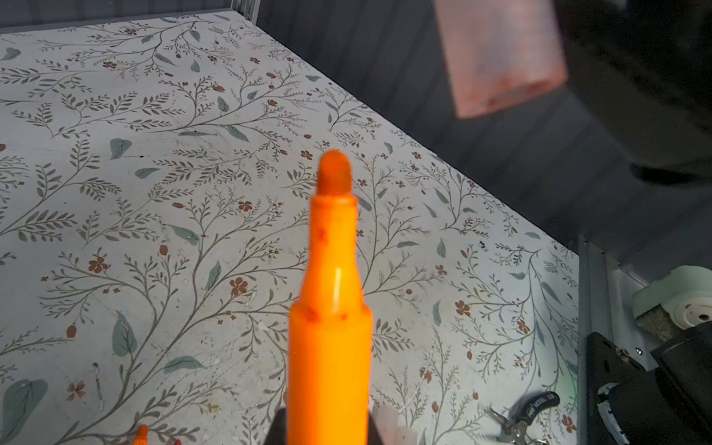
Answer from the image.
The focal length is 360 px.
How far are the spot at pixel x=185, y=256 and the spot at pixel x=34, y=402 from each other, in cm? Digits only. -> 13.0
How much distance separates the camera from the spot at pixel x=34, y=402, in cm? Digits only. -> 18.8
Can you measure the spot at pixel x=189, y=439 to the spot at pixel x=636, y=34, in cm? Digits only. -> 26.2
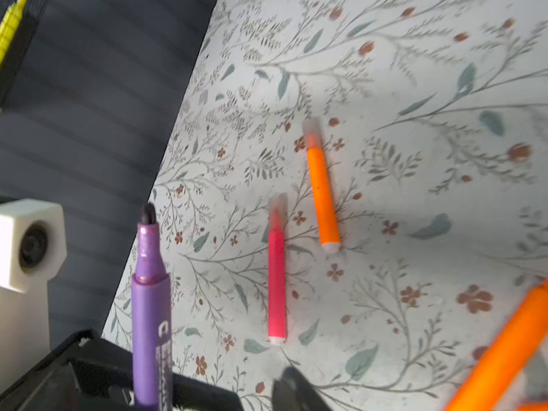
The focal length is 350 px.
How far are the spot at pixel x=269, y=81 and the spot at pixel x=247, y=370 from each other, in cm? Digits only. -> 31.9
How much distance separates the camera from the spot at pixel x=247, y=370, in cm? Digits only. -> 34.2
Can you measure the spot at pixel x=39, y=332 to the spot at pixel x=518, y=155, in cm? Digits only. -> 30.5
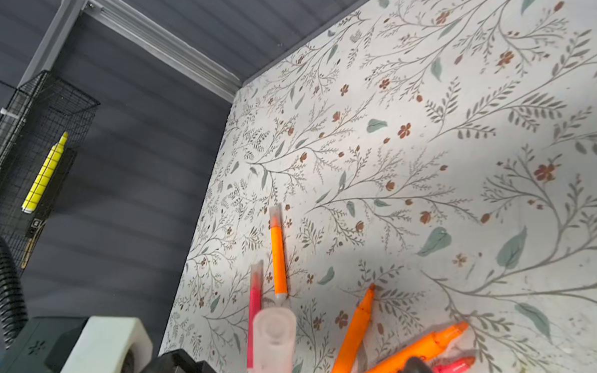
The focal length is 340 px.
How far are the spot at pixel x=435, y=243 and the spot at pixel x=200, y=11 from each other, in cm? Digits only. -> 63.0
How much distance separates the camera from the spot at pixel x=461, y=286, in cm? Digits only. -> 27.3
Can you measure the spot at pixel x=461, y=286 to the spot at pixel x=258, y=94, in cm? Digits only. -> 55.9
